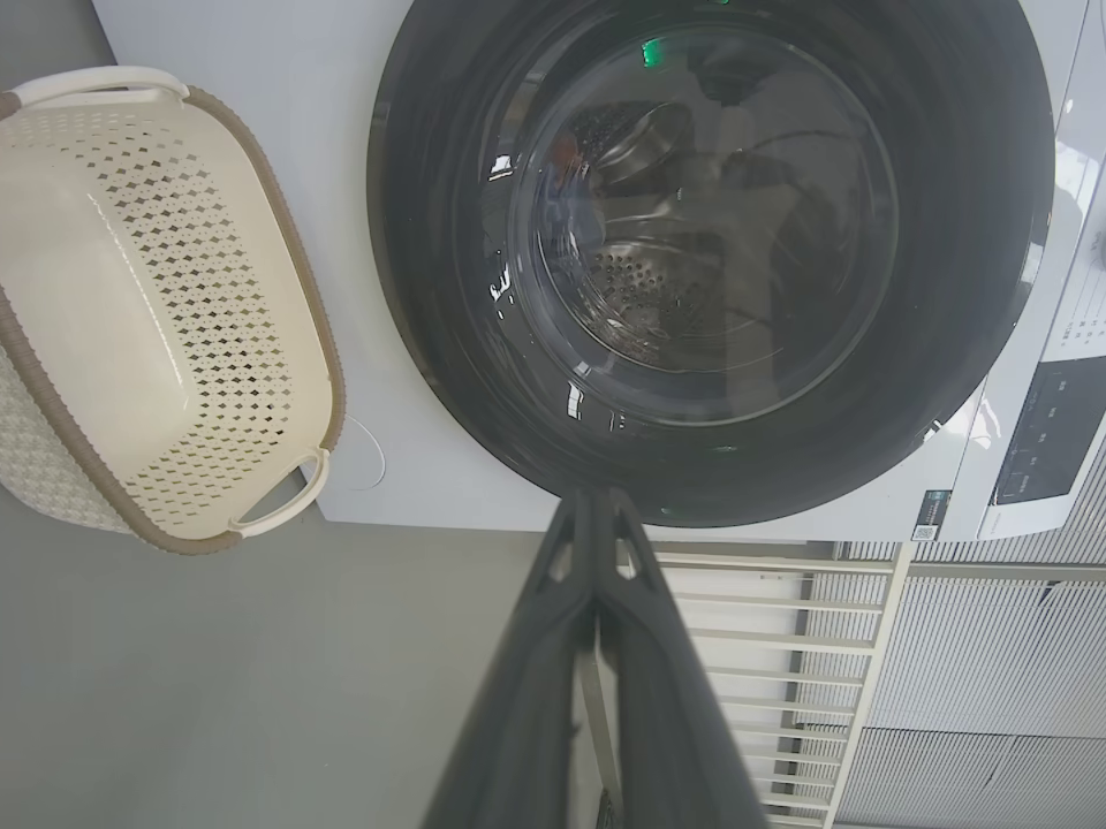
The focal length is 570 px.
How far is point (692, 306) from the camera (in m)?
0.467
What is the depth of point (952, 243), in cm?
36.4
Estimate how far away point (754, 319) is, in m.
0.458
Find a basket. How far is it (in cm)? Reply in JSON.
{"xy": [96, 295], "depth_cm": 41.7}
